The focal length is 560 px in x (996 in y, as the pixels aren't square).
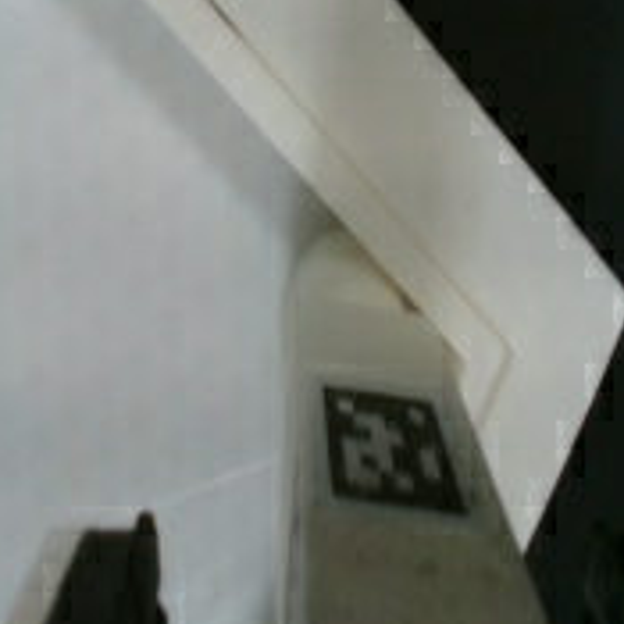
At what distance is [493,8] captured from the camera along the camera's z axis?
139 millimetres

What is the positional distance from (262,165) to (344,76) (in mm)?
35

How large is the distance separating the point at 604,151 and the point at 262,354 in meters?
0.097

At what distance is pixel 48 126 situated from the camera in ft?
0.457

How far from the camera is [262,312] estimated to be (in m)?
0.150

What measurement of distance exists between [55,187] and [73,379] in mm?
29

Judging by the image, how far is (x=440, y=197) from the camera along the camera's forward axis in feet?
0.397

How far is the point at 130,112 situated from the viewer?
13.9cm

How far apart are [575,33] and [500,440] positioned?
0.062 metres

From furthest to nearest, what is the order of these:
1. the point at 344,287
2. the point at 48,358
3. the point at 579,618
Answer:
the point at 579,618 → the point at 48,358 → the point at 344,287

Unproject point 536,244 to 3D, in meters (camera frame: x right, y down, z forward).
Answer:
(0.050, -0.009, 0.124)

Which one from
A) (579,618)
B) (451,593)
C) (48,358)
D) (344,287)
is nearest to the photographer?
(451,593)

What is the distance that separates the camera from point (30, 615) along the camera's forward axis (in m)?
0.073

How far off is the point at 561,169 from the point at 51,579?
130 mm

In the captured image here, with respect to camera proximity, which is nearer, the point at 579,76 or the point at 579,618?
the point at 579,76

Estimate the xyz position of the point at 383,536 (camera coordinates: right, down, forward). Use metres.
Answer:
(0.009, 0.016, 0.071)

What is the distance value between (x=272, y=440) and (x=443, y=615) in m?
0.091

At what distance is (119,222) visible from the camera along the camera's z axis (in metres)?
0.144

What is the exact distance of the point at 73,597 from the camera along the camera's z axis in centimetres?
7.5

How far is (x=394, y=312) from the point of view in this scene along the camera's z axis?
0.125 meters

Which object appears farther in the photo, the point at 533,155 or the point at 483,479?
the point at 533,155

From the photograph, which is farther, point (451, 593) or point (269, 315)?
point (269, 315)

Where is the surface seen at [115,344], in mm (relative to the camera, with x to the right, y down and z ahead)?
(-51, 5, 150)
